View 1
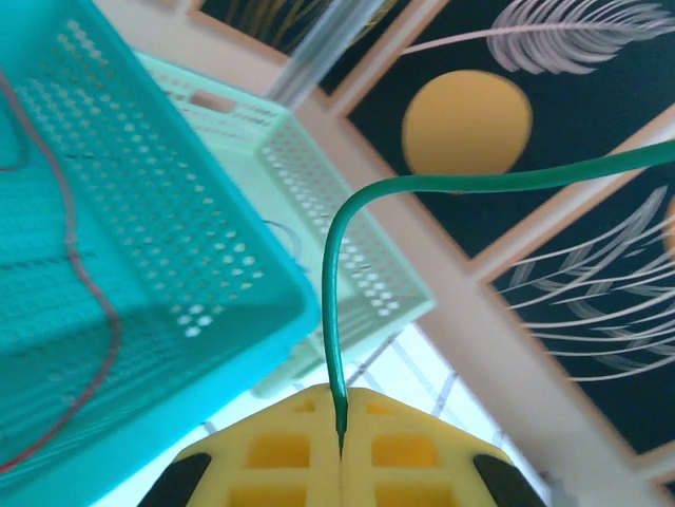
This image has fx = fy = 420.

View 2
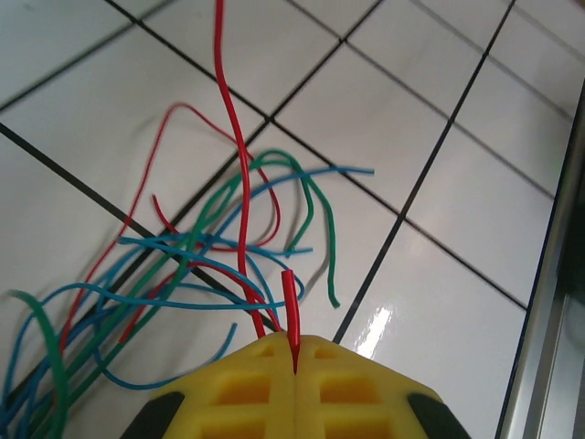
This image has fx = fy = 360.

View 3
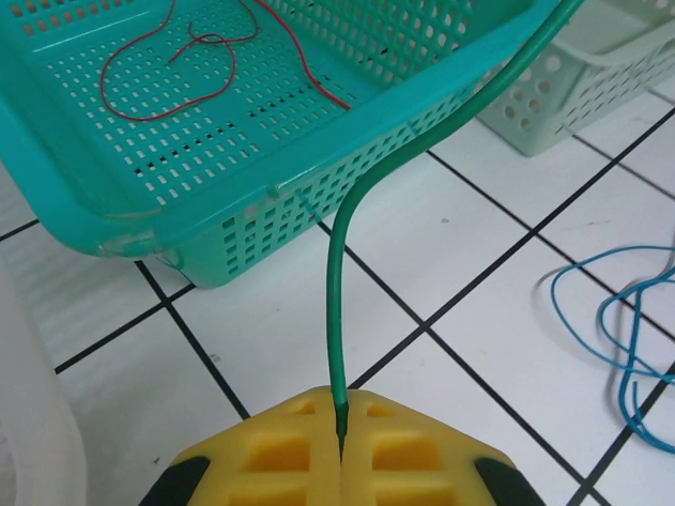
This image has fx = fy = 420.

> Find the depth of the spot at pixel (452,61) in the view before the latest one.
The spot at pixel (452,61) in the view before the latest one sits about 11.7 inches away.
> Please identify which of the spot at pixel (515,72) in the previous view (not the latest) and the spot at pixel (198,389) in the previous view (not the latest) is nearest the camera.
That would be the spot at pixel (198,389) in the previous view (not the latest).
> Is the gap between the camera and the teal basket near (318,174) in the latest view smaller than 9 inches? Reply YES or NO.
YES.
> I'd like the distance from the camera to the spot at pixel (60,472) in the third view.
That's 3.7 inches.
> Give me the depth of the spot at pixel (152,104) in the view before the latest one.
Around 7.9 inches.
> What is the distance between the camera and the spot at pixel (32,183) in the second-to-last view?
It's roughly 6.5 inches from the lens.
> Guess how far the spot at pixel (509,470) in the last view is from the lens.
About 2.4 inches from the camera.
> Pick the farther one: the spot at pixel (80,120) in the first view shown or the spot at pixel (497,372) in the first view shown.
The more distant is the spot at pixel (497,372) in the first view shown.
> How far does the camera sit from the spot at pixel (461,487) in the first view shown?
Close to 2.2 inches.
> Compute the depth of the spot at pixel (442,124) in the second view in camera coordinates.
Depth: 10.4 inches.
